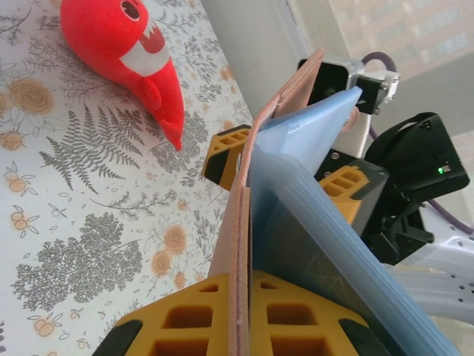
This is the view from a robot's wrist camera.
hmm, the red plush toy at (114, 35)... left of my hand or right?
From what I can see, left.
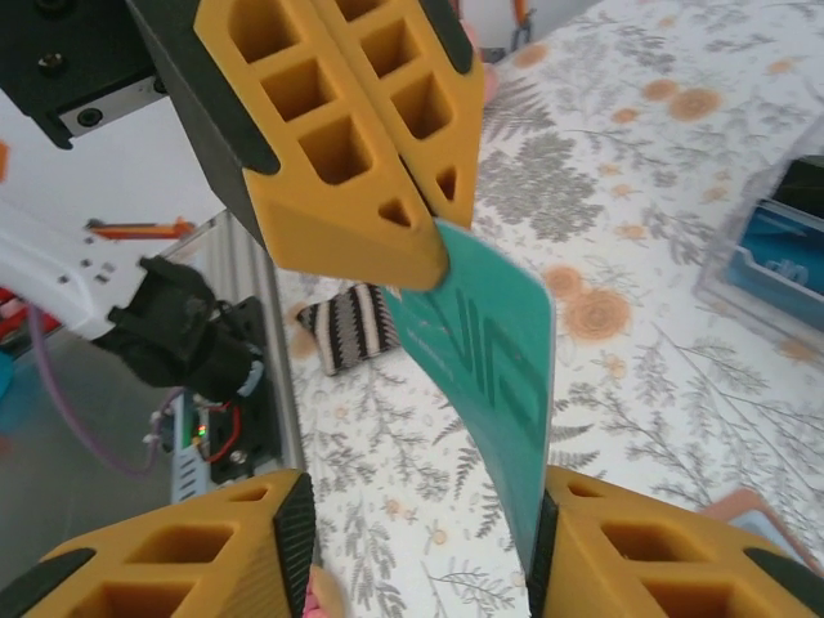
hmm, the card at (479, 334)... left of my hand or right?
From what I can see, right.
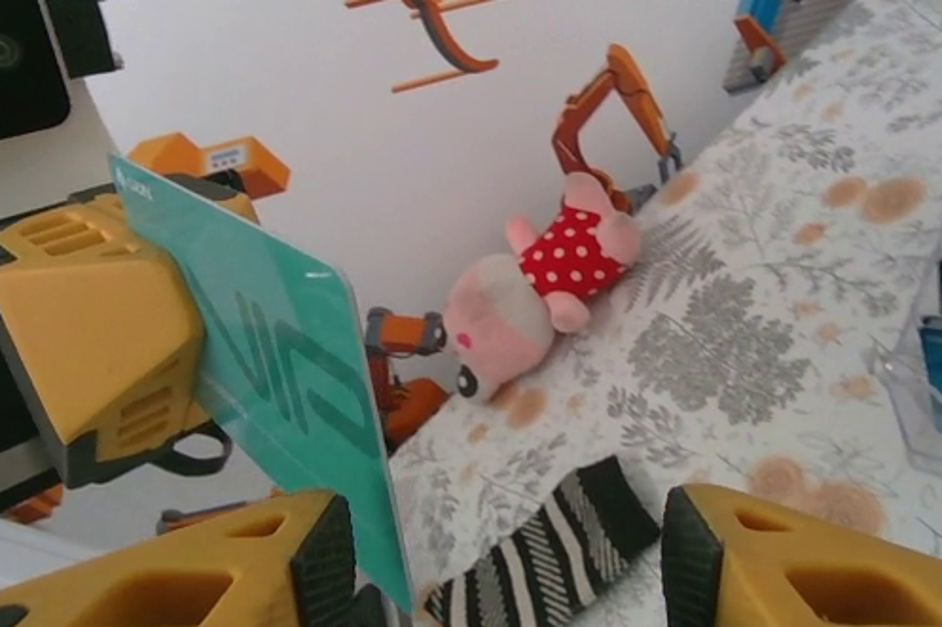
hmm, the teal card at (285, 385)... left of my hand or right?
From what I can see, left.
